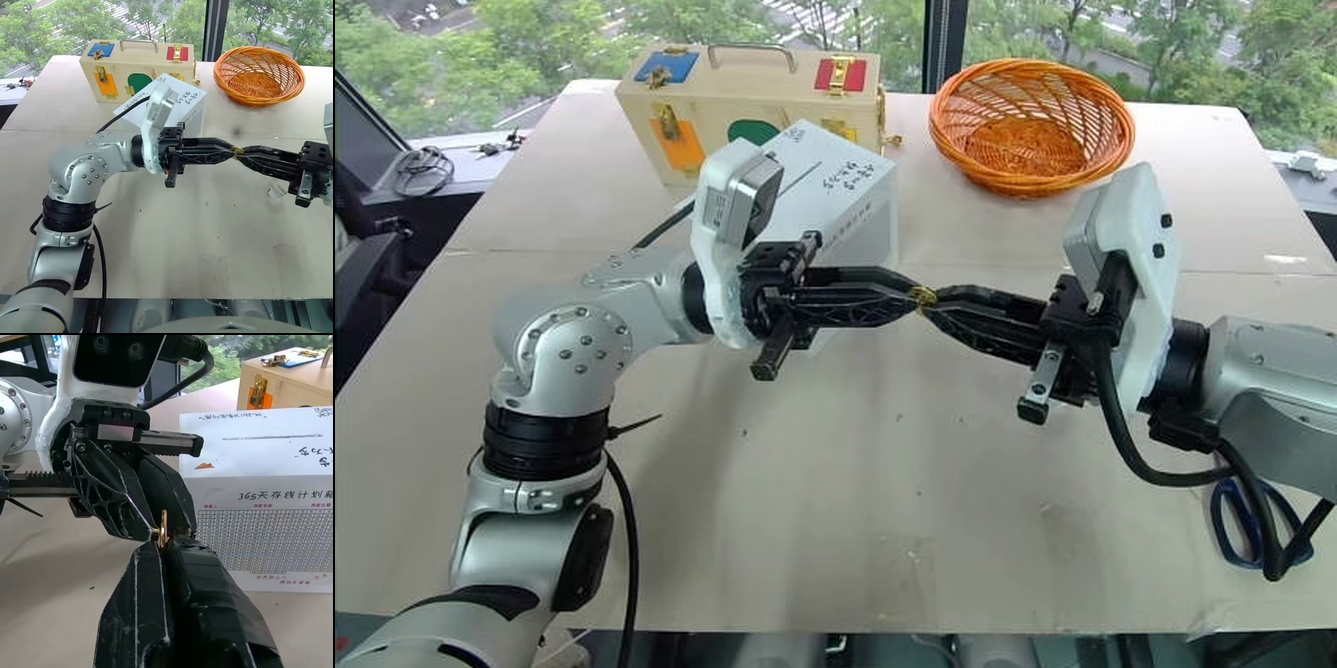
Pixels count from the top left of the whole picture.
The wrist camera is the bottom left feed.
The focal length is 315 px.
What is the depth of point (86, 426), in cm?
15.5
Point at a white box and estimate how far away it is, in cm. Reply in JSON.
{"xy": [284, 502], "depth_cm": 25.0}
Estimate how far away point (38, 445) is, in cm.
17.8
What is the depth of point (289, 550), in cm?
28.1
